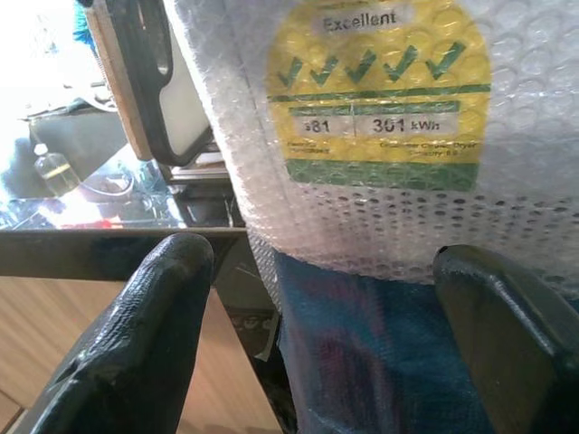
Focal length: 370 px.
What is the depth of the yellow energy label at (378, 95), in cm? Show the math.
Real size: about 8.1 cm
Opposite edges: (268, 95), (488, 95)
Size in the image = 488 - 268 = 220 px
Distance from the camera = focal length * real size / size in the image = 370 * 8.1 / 220 = 13.6 cm
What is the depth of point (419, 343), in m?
0.235
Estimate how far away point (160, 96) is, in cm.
32.1
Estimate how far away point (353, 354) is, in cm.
27.7
